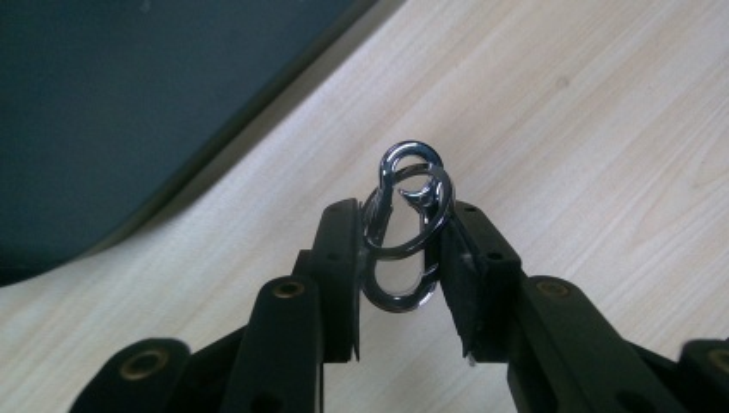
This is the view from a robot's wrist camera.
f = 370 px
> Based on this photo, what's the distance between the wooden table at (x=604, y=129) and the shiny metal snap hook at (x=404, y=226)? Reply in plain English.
Measured in 3D, the distance from the wooden table at (x=604, y=129) to the shiny metal snap hook at (x=404, y=226) is 103 millimetres.
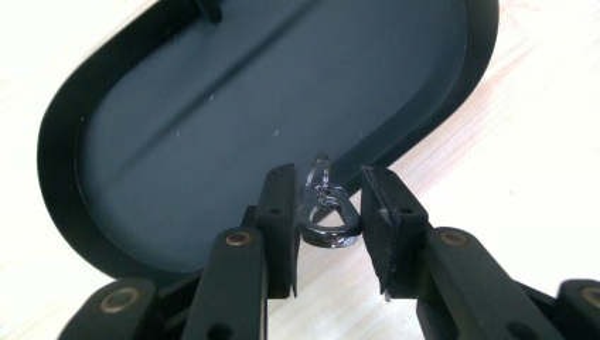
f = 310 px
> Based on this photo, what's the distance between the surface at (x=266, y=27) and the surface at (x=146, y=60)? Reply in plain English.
Measured in 3D, the distance from the surface at (x=266, y=27) to the surface at (x=146, y=60) is 82 millimetres.
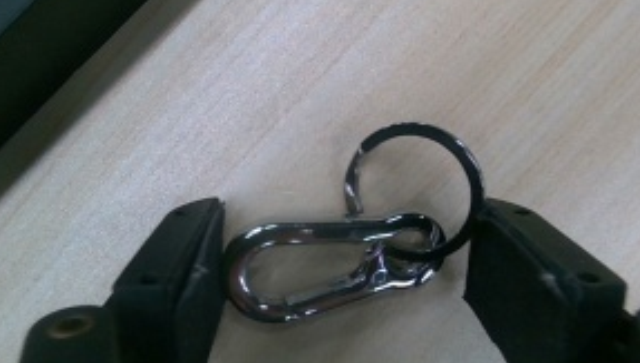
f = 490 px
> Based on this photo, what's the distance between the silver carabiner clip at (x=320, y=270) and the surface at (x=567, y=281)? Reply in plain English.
Measured in 3D, the distance from the silver carabiner clip at (x=320, y=270) to the surface at (x=567, y=281) is 55 millimetres.
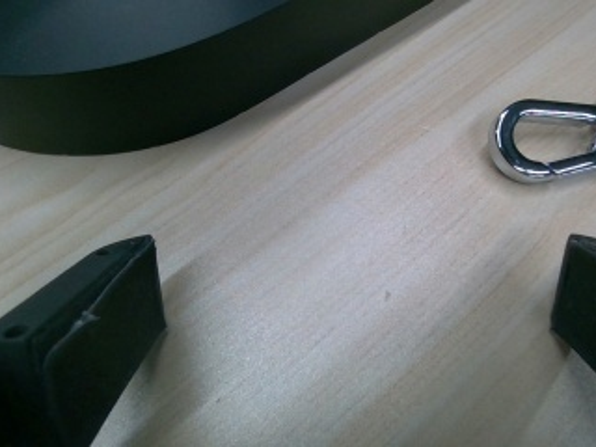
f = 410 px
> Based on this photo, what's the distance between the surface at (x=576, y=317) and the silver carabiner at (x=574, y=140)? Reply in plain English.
Measured in 3D, the distance from the surface at (x=576, y=317) to the silver carabiner at (x=574, y=140) is 66 millimetres.
